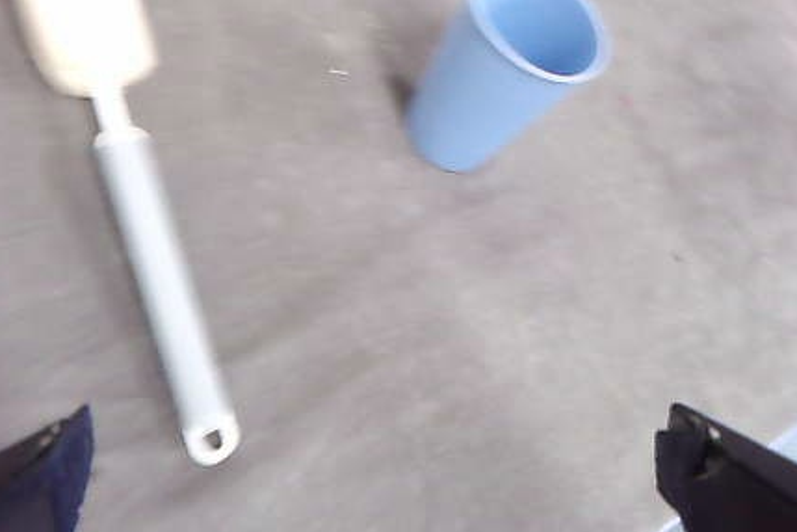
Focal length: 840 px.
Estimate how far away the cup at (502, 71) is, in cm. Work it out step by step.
Real span ≈ 7.1 cm
Edge pixels: (440, 42), (559, 99)
Span in the image = √((559 − 440)² + (99 − 42)²) = 132 px
Depth = focal length × real span ÷ span in the image = 840 × 7.1 ÷ 132 = 45.2 cm
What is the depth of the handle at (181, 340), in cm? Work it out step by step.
Real span ≈ 16.6 cm
Edge pixels: (116, 127), (218, 460)
Span in the image = √((218 − 116)² + (460 − 127)²) = 348 px
Depth = focal length × real span ÷ span in the image = 840 × 16.6 ÷ 348 = 40.1 cm
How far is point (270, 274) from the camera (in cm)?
42.8
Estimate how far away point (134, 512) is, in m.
0.349
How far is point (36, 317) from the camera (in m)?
0.371
